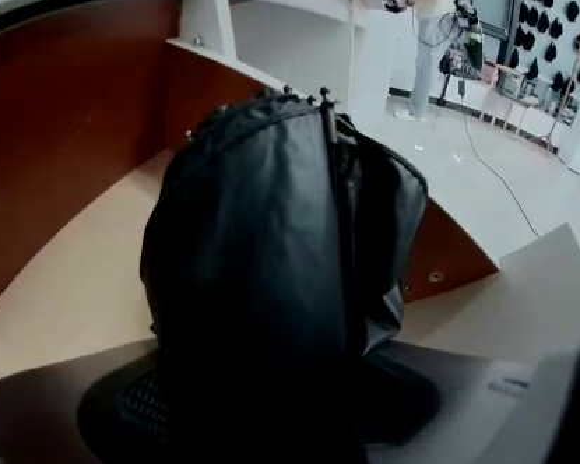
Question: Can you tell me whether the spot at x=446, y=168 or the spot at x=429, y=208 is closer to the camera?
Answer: the spot at x=429, y=208

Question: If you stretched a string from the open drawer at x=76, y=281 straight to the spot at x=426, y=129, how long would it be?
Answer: 2303 millimeters

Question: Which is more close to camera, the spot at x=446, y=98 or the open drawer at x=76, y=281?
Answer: the open drawer at x=76, y=281

